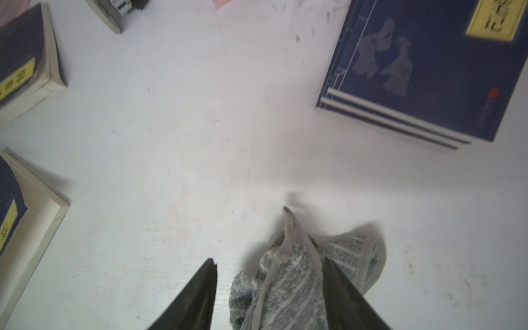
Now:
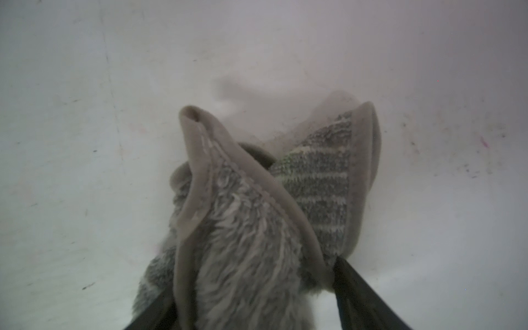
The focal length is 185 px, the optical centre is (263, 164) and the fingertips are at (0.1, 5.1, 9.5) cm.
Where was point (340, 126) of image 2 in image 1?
[357, 242]
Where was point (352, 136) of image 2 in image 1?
[361, 250]
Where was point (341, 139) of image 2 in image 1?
[356, 249]
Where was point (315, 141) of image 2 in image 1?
[342, 244]
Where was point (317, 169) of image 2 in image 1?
[340, 259]
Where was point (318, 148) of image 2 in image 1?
[342, 248]
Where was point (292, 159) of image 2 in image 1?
[327, 248]
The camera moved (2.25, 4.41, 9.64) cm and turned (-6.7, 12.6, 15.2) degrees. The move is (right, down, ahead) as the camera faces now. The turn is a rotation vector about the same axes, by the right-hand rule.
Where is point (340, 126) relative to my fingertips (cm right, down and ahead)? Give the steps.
Same point in image 1: (357, 242)
Lens distortion: small, but non-square pixels can throw off triangulation
Depth by eye ≈ 8.6 cm
Right of the camera ≈ 3.6 cm
Down from the camera ≈ -1.6 cm
Offset = (right, down, depth) − fingertips = (3.6, -1.6, 8.6) − (0.1, 5.1, 9.5) = (3.5, -6.7, -0.9) cm
Would the fingertips close on that exact spot? no
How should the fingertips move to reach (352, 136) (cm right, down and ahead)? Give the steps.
Same point in image 1: (361, 250)
Lens distortion: small, but non-square pixels can throw off triangulation
Depth by eye ≈ 8.5 cm
Right of the camera = (x − centre x) × depth / focal length = (352 − 263) × 8.5 / 185 = 4.1 cm
Down from the camera = (y − centre y) × depth / focal length = (136 − 164) × 8.5 / 185 = -1.3 cm
Offset = (right, down, depth) − fingertips = (4.1, -1.3, 8.5) − (0.1, 5.1, 9.5) = (4.0, -6.4, -1.0) cm
Would the fingertips close on that exact spot? no
